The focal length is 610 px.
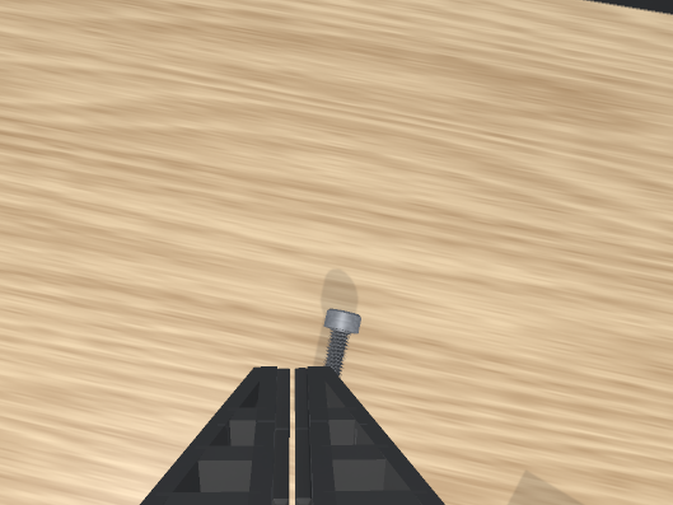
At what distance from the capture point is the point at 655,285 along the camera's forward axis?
224 mm

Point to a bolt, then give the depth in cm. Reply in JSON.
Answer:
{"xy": [340, 335], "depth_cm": 21.1}

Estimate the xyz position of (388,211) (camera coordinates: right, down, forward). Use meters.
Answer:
(0.019, -0.015, 0.227)

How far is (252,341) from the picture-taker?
0.22 meters

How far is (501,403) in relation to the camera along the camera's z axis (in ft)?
0.71

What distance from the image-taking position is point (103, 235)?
224mm

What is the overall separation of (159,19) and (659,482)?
0.821ft

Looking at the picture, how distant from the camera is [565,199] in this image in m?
0.23

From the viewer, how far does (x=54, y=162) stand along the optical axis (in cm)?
22.9

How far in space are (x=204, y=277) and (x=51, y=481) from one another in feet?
0.29

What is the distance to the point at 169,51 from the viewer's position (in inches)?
9.36

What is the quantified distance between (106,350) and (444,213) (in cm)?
13.4

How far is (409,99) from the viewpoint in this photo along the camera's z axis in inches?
9.27

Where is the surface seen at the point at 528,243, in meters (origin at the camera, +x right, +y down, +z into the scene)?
(0.070, -0.003, 0.226)

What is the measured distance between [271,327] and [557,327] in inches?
4.03
